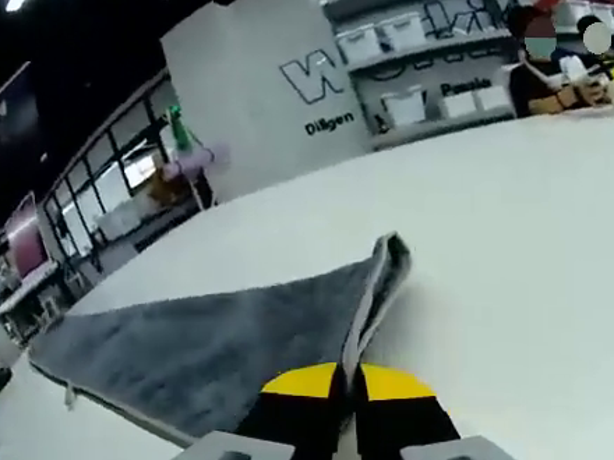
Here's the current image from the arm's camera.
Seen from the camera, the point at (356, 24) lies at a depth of 2.14 m.
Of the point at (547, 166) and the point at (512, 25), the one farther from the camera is the point at (512, 25).
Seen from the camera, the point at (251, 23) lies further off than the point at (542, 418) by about 2.27 m.
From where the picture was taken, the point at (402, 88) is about 2.29 m away.
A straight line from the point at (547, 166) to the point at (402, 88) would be 2.32 m long.
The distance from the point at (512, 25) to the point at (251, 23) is 2.38 m.
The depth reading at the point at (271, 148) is 2.82 m.
